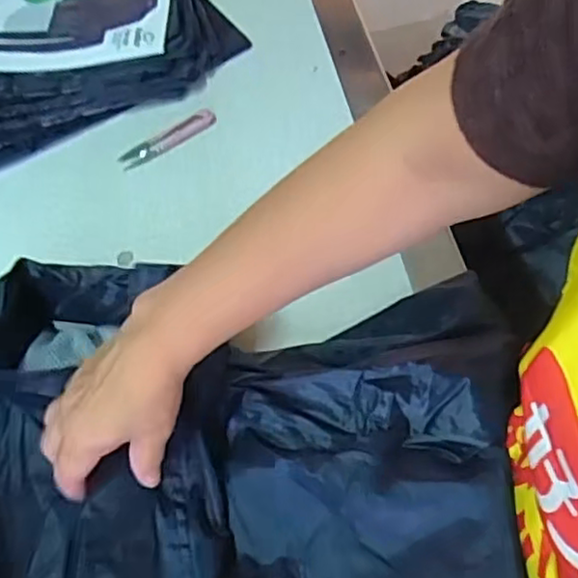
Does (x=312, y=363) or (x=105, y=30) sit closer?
(x=312, y=363)

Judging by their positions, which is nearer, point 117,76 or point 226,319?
point 226,319

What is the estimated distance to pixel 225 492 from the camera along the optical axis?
1.594 ft

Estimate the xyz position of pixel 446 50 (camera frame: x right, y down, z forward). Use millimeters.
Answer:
(263, -396, 1076)

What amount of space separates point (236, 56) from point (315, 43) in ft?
0.291

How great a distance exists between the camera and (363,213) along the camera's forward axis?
0.370 m

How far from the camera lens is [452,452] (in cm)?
45.3

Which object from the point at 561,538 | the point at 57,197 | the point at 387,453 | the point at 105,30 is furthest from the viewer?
the point at 105,30

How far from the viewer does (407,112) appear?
1.138 feet

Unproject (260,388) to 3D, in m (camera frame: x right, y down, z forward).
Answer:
(-0.018, 0.072, 0.502)

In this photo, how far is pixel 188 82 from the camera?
29.02 inches

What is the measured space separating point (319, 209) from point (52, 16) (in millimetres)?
583

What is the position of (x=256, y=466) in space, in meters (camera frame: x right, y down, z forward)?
(-0.020, 0.123, 0.481)

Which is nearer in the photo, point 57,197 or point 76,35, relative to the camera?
point 57,197

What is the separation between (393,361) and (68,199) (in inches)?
14.81

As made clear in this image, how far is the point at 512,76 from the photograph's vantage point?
10.50 inches

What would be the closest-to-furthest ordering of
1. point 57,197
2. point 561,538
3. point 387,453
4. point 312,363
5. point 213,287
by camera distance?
point 561,538, point 213,287, point 387,453, point 312,363, point 57,197

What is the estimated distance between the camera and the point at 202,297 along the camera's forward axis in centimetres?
40.6

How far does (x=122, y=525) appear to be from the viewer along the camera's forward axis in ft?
1.563

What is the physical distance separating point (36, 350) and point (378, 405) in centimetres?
26.8

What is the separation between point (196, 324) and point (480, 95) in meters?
0.211

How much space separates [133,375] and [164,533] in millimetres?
129

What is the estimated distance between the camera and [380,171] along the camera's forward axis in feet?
1.177
